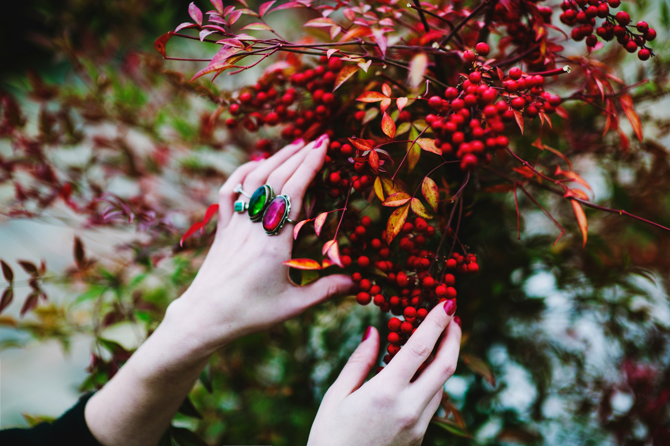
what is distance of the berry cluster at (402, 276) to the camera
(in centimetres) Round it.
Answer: 27 centimetres
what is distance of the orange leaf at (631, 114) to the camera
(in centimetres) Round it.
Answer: 29 centimetres
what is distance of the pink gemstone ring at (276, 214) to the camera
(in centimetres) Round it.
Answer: 29 centimetres
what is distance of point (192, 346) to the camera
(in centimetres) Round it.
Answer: 30 centimetres
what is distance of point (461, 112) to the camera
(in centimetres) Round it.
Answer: 24 centimetres
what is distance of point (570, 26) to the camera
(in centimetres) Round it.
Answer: 26 centimetres
